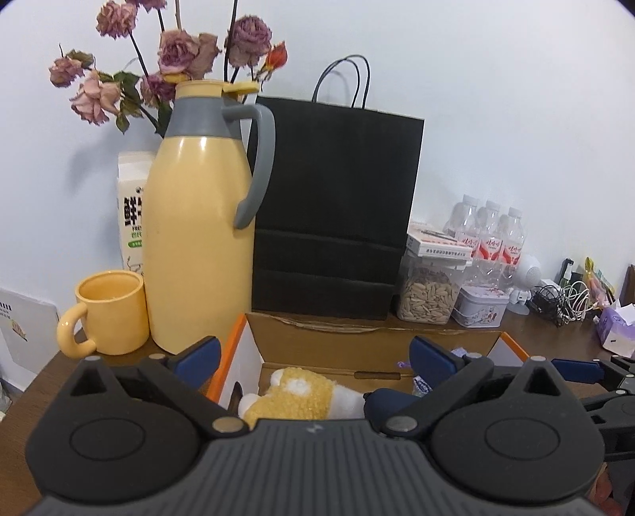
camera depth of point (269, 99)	384 mm
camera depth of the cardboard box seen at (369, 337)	320 mm
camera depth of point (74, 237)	520 mm
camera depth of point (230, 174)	284 mm
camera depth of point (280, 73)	450 mm
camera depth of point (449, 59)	444 mm
